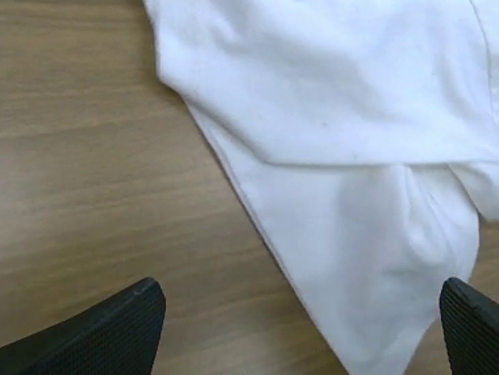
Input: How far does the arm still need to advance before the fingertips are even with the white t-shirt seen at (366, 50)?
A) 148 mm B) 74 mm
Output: A) 148 mm
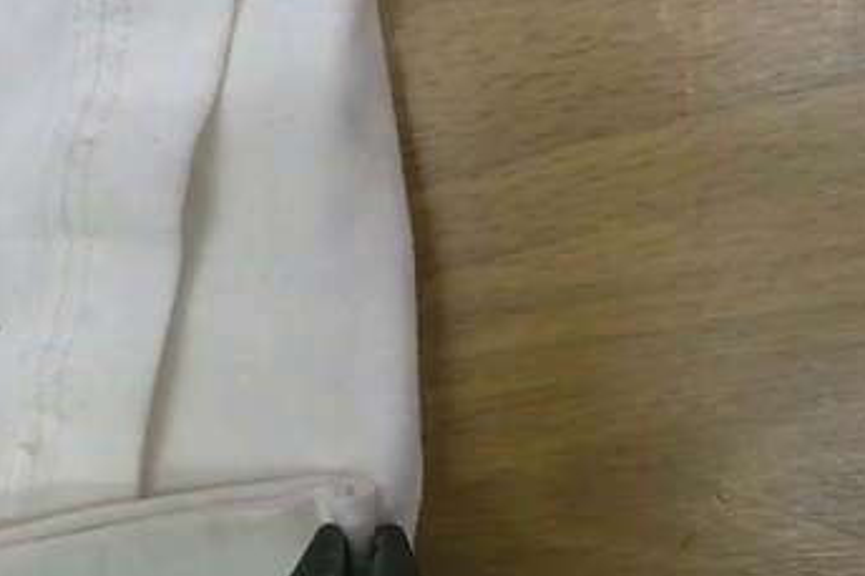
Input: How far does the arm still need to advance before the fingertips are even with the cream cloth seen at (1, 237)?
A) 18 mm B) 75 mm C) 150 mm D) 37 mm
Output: D) 37 mm
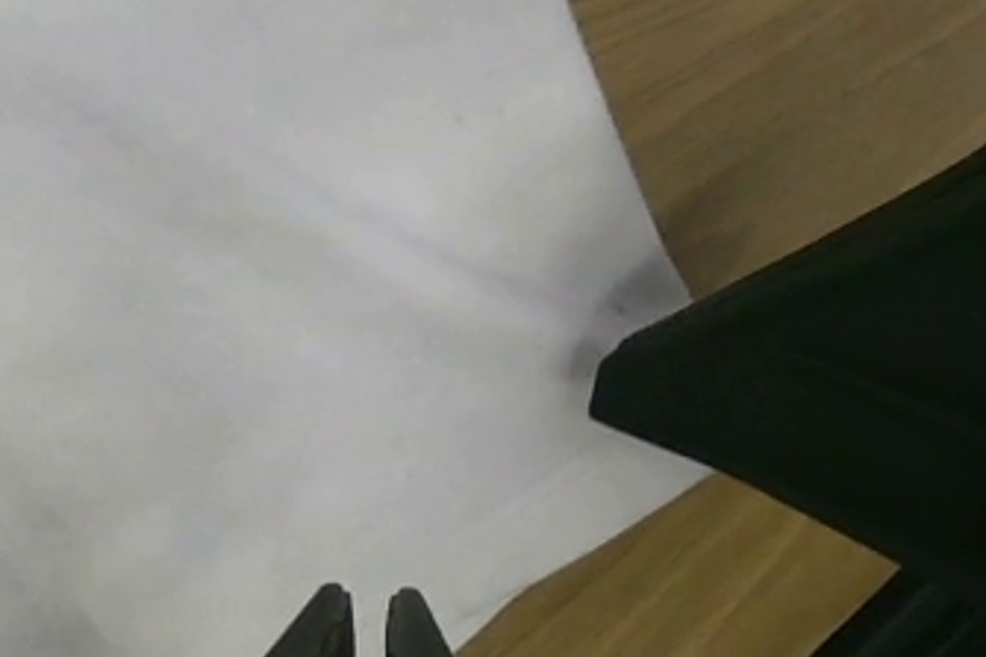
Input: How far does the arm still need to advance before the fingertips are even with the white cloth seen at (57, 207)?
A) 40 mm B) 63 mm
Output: B) 63 mm
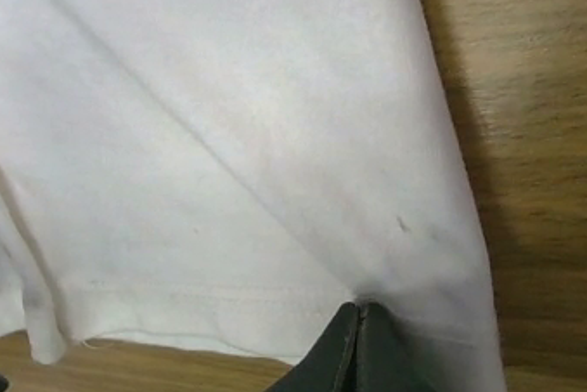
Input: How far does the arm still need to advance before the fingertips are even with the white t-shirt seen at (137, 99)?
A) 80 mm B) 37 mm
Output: B) 37 mm
